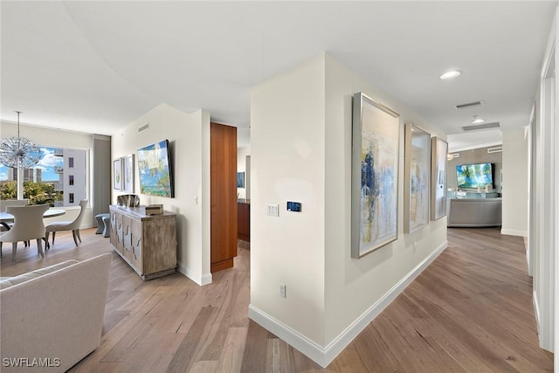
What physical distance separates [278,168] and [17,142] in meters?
5.62

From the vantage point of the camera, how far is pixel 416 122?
3432mm

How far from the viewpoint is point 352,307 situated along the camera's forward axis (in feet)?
7.06

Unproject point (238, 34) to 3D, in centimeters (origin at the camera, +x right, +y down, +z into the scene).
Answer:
(-26, -97, 158)

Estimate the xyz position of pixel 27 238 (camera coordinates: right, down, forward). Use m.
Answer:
(-4.16, 0.85, 4.08)

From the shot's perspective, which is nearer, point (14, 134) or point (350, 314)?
point (350, 314)

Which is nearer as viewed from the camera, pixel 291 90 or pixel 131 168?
pixel 291 90

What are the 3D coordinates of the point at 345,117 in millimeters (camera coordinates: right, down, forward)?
(537, -562, 2016)

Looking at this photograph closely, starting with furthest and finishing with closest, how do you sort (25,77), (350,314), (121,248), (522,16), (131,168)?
(131,168)
(121,248)
(25,77)
(350,314)
(522,16)

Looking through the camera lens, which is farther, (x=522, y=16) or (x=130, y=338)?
(x=130, y=338)

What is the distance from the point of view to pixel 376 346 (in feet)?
6.73

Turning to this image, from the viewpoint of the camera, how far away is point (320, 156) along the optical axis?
6.03 ft

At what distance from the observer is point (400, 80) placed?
2.36 metres

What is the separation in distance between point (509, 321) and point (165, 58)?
3.89m

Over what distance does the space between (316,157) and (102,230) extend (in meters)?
6.50

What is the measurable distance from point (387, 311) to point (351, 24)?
264 centimetres

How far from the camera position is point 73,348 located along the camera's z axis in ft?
5.88

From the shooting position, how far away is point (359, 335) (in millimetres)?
2191

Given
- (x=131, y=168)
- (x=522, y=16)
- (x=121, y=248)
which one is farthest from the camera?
(x=131, y=168)

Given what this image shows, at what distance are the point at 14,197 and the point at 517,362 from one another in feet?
29.2

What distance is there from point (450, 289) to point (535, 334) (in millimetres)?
930

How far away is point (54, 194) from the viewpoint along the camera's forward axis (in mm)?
6406

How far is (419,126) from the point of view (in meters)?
3.55
